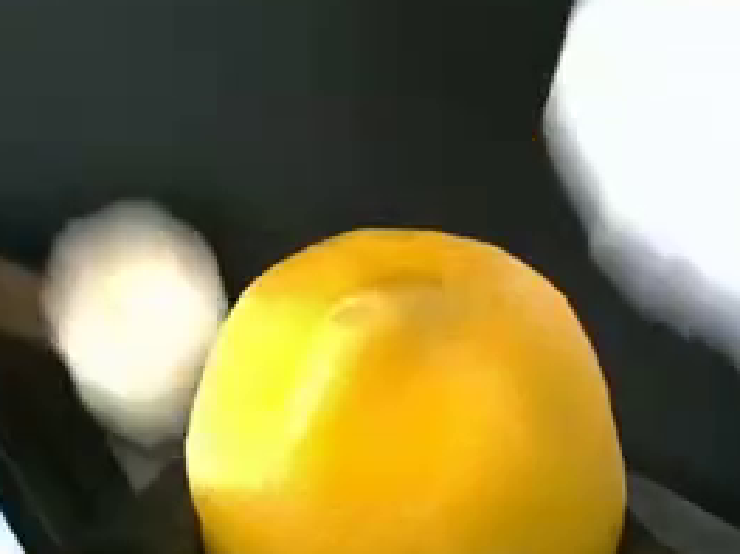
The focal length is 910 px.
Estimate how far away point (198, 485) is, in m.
0.082
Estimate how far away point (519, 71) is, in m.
0.155
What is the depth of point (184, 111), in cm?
16.4
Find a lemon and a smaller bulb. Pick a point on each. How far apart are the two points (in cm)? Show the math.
Lemon: pixel (403, 442), depth: about 7.1 cm
Smaller bulb: pixel (133, 291), depth: about 17.3 cm
Gap across the image: about 4.5 cm
Depth gap = 17.3 - 7.1 = 10.2 cm
Straight-line distance = sqrt(gap across the image^2 + depth gap^2) = sqrt(4.5^2 + 10.2^2) = 11.1 cm
